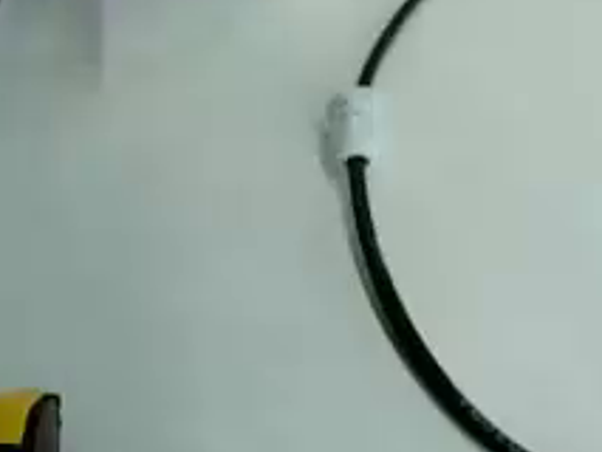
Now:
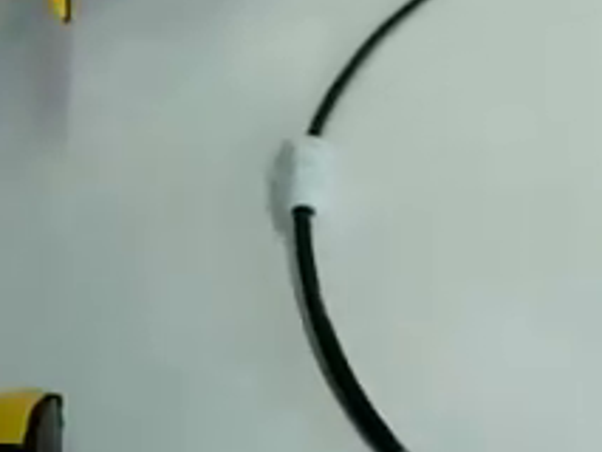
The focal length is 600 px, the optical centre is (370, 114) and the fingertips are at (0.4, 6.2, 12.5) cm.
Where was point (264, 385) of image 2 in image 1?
[309, 340]
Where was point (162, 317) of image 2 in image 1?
[215, 266]
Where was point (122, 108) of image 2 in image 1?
[164, 59]
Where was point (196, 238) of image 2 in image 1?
[248, 187]
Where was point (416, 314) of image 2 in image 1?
[467, 263]
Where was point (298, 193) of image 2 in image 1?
[352, 142]
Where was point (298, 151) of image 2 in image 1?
[350, 101]
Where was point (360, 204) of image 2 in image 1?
[409, 156]
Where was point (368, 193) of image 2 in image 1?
[416, 146]
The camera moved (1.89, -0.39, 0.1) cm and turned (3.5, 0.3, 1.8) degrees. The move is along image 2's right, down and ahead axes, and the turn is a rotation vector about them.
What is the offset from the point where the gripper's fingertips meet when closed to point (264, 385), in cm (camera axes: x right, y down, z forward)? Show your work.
Match in image 1: (309, 340)
Lens distortion: too large to triangulate
Depth ~ 17.0 cm
Right of the camera ~ -3.3 cm
Down from the camera ~ 8.4 cm
Offset = (right, down, depth) - fingertips = (-3.3, 8.4, 17.0) - (0.4, 6.2, 12.5) = (-3.7, 2.2, 4.5) cm
If I closed now, would that point be between the fingertips? no
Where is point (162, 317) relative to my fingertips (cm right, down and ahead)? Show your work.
Match in image 1: (215, 266)
Lens distortion: too large to triangulate
Depth ~ 18.9 cm
Right of the camera ~ -7.2 cm
Down from the camera ~ 7.0 cm
Offset = (right, down, depth) - fingertips = (-7.2, 7.0, 18.9) - (0.4, 6.2, 12.5) = (-7.6, 0.8, 6.4) cm
If I closed now, would that point be between the fingertips? no
